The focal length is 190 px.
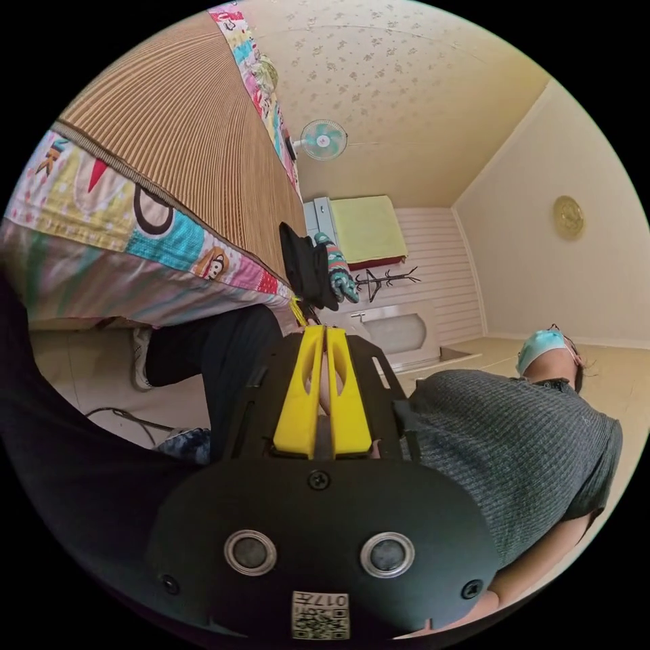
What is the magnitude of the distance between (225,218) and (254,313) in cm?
28.0

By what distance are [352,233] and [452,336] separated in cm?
217.5

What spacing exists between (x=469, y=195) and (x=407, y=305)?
2165 millimetres

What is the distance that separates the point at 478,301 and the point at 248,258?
11.673 ft

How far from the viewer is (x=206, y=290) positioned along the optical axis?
1.087 feet

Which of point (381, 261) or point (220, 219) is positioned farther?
point (381, 261)

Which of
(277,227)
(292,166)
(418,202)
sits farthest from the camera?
(418,202)

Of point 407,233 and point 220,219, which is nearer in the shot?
point 220,219

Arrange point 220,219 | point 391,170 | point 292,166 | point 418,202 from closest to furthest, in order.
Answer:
point 220,219 → point 292,166 → point 391,170 → point 418,202

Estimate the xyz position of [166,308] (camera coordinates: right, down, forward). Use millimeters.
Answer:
(-352, -53, 328)

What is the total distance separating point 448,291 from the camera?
2.651 meters

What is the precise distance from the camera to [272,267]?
0.559m

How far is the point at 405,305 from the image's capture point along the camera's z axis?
8.671 feet

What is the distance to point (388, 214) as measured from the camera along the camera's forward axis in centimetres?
234.2

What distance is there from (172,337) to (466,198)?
3.876 metres

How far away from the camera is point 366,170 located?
1.827 metres

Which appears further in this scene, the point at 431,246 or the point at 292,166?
the point at 431,246

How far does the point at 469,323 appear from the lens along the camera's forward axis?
8.665 ft

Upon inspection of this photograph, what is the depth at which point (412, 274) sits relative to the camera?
263.9 centimetres

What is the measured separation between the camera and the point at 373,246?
7.768 ft

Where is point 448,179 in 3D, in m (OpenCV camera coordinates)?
(1.760, -2.237, 1.895)

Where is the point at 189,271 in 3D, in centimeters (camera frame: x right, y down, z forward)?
(-22.1, -9.8, 24.8)

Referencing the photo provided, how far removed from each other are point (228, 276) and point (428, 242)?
324.0 cm
